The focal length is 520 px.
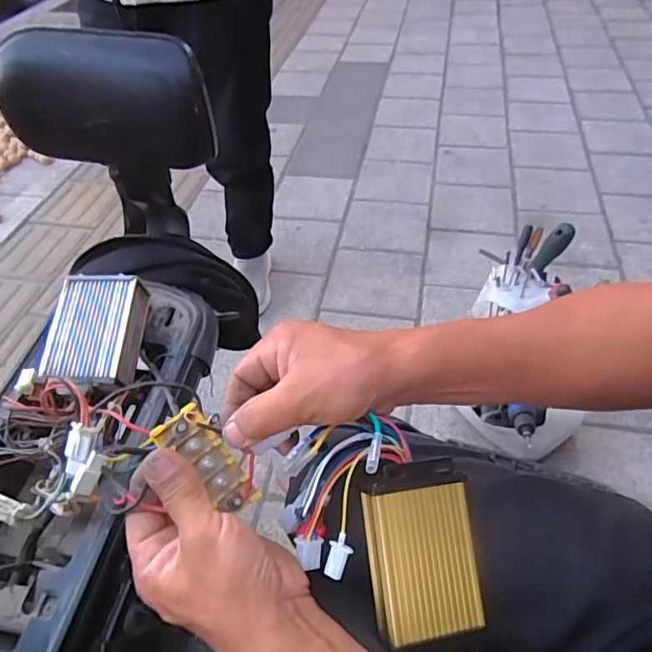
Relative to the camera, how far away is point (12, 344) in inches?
48.92

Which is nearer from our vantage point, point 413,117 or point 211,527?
point 211,527

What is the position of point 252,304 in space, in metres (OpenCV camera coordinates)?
(-0.079, -0.023, 0.561)

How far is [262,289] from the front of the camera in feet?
4.041

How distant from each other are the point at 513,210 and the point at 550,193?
0.158 metres

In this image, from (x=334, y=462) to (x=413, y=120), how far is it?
5.801ft

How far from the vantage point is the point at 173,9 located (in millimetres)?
809

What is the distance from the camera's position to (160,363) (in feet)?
1.537

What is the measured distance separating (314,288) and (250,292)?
0.712 meters

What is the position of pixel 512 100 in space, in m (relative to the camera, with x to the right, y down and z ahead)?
(0.739, -0.894, 2.065)

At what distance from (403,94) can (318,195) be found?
0.837m

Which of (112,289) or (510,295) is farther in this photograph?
(510,295)

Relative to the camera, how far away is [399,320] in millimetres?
1199

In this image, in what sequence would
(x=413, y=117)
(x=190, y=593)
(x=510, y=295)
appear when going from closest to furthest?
(x=190, y=593) < (x=510, y=295) < (x=413, y=117)

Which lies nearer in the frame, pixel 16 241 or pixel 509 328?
pixel 509 328

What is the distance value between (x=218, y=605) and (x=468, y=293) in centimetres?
107.3

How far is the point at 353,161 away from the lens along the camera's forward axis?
173.4cm

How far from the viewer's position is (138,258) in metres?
0.510

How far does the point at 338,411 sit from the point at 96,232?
139.1 cm

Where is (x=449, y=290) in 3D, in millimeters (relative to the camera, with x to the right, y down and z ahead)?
(299, -86, 1259)

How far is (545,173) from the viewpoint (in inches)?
65.64

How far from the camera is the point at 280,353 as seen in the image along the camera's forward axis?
351mm

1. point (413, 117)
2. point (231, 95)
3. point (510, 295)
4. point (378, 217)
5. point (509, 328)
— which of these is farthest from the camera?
point (413, 117)
